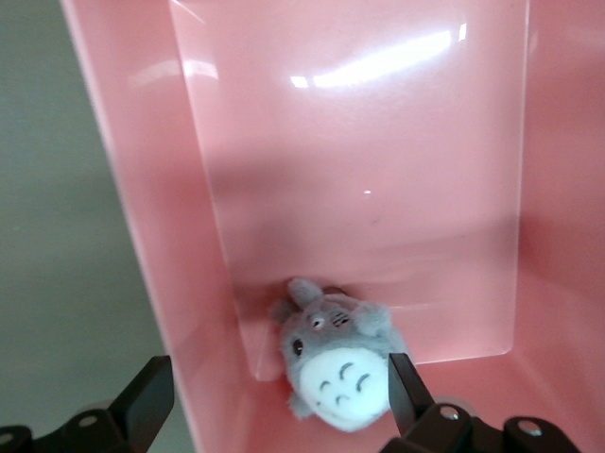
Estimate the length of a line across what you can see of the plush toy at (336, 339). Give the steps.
Real size ≈ 8.3 cm
Edges: (312, 413), (351, 298)
Apparent size = √((351 - 312)² + (413 - 298)²) = 121 px
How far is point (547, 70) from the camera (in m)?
0.21
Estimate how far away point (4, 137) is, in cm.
24.8
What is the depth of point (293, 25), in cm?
22.5
